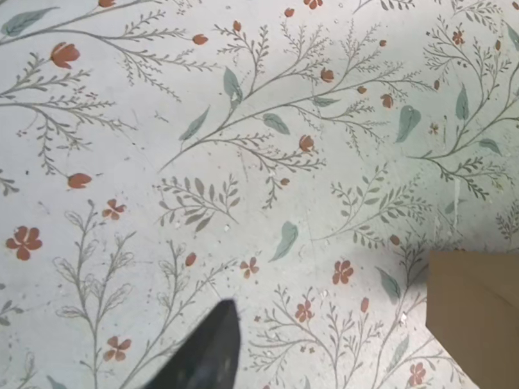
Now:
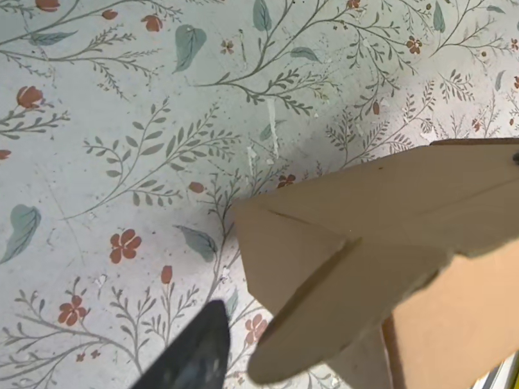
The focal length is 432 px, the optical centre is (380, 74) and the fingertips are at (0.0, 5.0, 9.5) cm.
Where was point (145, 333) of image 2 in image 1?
[343, 347]
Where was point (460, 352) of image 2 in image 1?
out of view
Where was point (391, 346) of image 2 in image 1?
out of view
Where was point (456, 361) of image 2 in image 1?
out of view
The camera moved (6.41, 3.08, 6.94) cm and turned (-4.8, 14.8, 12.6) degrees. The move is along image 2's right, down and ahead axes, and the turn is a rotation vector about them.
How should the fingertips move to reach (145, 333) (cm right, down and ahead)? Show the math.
In image 1: (343, 347)
Lens distortion: small
With the camera's turn undone = (343, 347) rotated by (4.8, -14.8, -12.6) degrees = (289, 322)
Disparity in x = 289 − 145 = 144 px
Pixels from centre = 289 − 380 = -91 px
Depth = (focal length × move right − pixels from centre × move ahead) ÷ disparity = (432 × 6.41 − (-91) × 6.94) ÷ 144 = (2769.12 − (-631.54)) ÷ 144 = 3400.66 ÷ 144 = 23.6 cm
Right of the camera ≈ -12.9 cm
Down from the camera ≈ 13.2 cm
Offset = (right, down, depth) − fingertips = (-12.9, 13.2, 23.6) − (0.0, 5.0, 9.5) = (-12.9, 8.2, 14.1) cm
Between the fingers? no
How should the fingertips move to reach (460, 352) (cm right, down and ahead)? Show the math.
In image 1: out of view, so can't triangulate
Estimated depth ≈ 12.2 cm
Right of the camera ≈ 2.3 cm
Down from the camera ≈ 7.3 cm
Offset = (right, down, depth) − fingertips = (2.3, 7.3, 12.2) − (0.0, 5.0, 9.5) = (2.3, 2.3, 2.7) cm
Between the fingers? no
